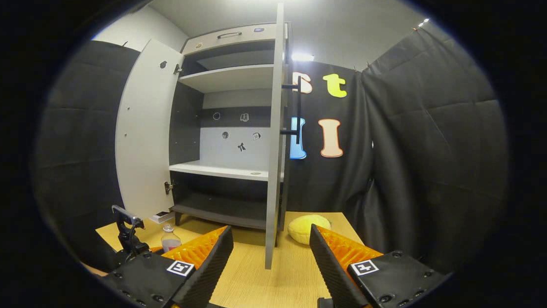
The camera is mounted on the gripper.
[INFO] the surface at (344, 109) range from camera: 1078 mm
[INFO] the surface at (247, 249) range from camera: 550 mm
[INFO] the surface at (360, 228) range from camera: 943 mm
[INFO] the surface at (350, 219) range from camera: 1054 mm
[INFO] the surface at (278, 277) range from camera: 386 mm
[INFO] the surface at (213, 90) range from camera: 795 mm
